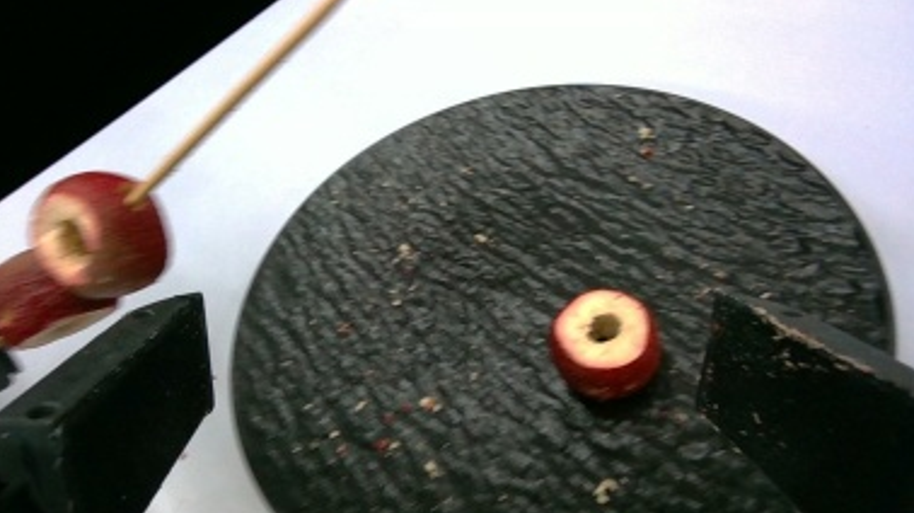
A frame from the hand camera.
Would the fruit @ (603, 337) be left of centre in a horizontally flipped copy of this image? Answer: Yes
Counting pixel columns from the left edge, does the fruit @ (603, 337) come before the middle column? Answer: No
